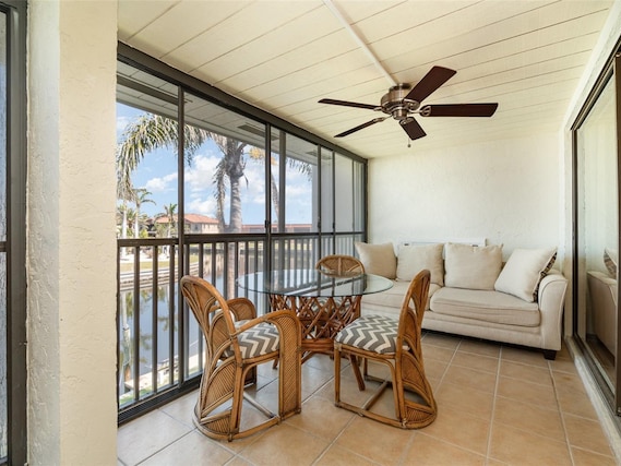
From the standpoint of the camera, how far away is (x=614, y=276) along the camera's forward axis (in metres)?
1.71

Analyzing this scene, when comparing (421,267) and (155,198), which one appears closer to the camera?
(155,198)

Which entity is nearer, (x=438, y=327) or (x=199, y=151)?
(x=199, y=151)

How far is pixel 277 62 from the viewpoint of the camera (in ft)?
6.67

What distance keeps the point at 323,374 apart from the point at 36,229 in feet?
6.50

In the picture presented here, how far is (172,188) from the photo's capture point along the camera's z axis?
6.92ft

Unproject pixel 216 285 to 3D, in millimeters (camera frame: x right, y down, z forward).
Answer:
(-799, 445, 2561)

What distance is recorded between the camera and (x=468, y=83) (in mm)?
2257

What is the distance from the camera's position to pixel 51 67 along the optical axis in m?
1.10

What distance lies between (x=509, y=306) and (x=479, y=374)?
0.74 metres

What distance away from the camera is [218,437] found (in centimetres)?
160

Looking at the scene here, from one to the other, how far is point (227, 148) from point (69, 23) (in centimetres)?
158

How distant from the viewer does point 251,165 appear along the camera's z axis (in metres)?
2.85

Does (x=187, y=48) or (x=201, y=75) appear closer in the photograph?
(x=187, y=48)

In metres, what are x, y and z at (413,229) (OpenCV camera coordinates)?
(1.49, -0.05, 4.36)

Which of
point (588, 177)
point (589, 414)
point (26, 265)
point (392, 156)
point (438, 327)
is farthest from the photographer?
point (392, 156)

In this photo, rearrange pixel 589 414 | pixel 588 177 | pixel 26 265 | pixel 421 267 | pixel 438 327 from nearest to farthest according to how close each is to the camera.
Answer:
pixel 26 265
pixel 589 414
pixel 588 177
pixel 438 327
pixel 421 267

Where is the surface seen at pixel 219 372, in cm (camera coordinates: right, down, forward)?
(-50, 77, 165)

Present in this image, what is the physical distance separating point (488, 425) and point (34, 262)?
2.39 m

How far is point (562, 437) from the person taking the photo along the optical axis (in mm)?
1600

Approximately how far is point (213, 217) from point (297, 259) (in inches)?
49.8

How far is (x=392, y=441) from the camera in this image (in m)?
1.59

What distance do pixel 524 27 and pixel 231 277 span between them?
265 cm
